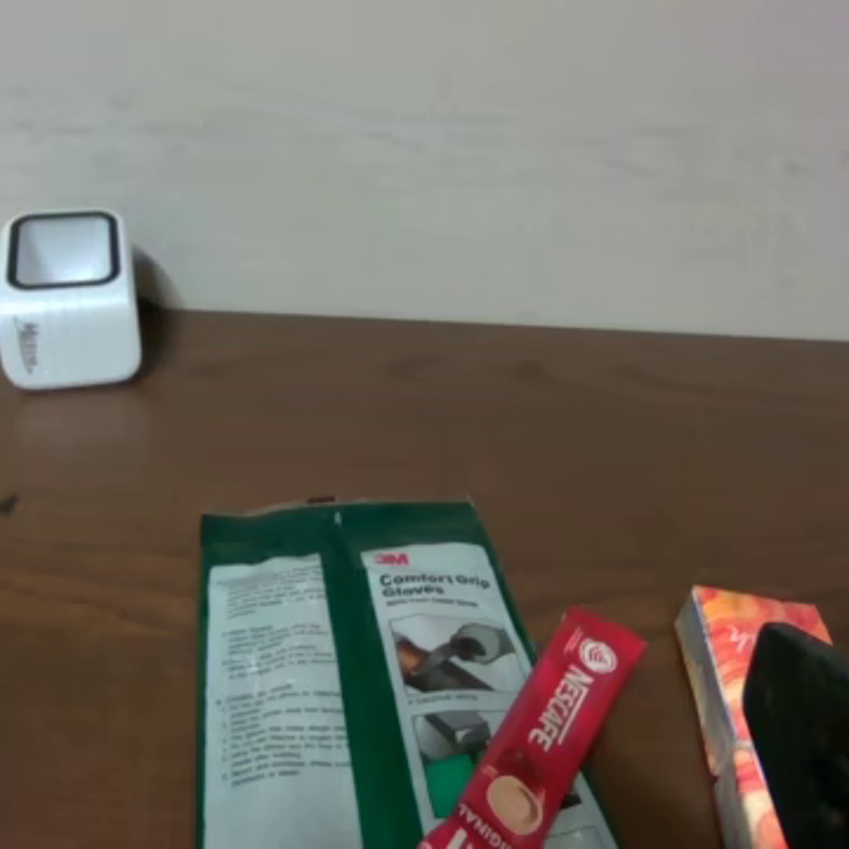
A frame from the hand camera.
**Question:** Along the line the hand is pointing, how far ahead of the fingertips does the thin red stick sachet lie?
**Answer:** 127 millimetres.

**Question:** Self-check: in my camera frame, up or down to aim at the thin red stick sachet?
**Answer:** Down.

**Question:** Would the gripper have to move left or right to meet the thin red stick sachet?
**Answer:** Right.

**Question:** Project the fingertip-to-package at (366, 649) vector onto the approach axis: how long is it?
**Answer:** 165 millimetres.

